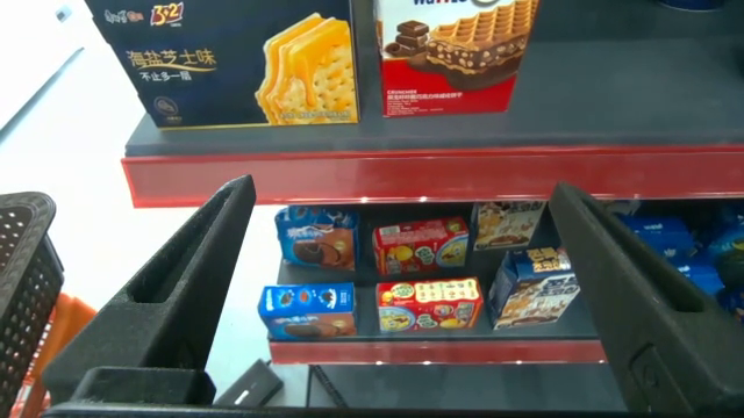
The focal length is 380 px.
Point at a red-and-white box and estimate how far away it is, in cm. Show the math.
Pixel: (453, 41)
Edge pixels: (381, 58), (521, 58)
Span in pixels = 521 - 381 = 140 px
Real span ≈ 8.9 cm
Depth = focal length * real span / span in pixels = 380 * 8.9 / 140 = 24.2 cm
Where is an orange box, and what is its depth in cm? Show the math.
Pixel: (433, 303)
Edge pixels: (378, 308), (483, 301)
Span in pixels = sqrt((483 - 378)^2 + (308 - 301)^2) = 105 px
Real span ≈ 14.6 cm
Depth = focal length * real span / span in pixels = 380 * 14.6 / 105 = 52.8 cm
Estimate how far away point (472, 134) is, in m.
0.26
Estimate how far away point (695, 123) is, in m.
0.27
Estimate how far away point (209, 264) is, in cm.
9.5
